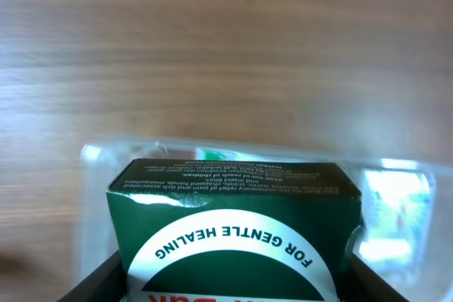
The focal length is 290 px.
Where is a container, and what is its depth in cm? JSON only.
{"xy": [418, 194], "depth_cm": 36.1}
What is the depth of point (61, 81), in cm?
25.9
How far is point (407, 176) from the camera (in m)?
0.35
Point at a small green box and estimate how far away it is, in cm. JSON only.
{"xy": [234, 229], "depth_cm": 7.1}
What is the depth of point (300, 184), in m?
0.08
